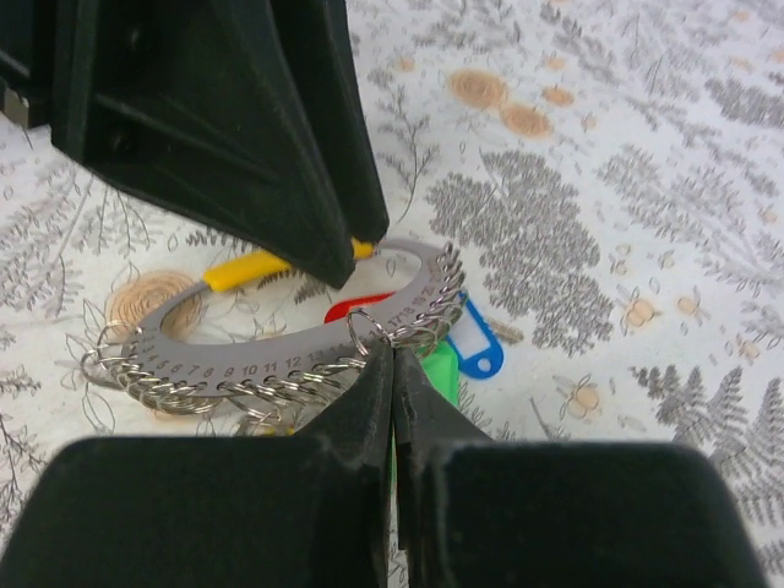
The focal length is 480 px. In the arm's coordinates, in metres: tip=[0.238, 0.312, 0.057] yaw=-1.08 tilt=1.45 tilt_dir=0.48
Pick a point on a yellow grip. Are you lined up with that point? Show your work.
Yellow grip: at (260, 263)
Going straight down, the gripper lands at: (384, 416)
Offset right in the image ≈ -0.056 m
Offset up in the image ≈ 0.059 m
Image right, in the arm's axes = (cos(yaw), sin(yaw)) = (cos(-1.08), sin(-1.08)) = (0.471, -0.882)
Image up, in the arm's axes = (-sin(yaw), cos(yaw)) = (0.882, 0.471)
Move = offset right × image right + offset up × image up = -0.056 × (0.471, -0.882) + 0.059 × (0.882, 0.471) = (0.026, 0.077) m
Goal = tip + move = (0.238, 0.312) + (0.026, 0.077) = (0.264, 0.389) m
Distance to move = √(0.026² + 0.077²) = 0.081 m
Lined up (within 0.02 m)? 0.081 ≥ 0.02, so no
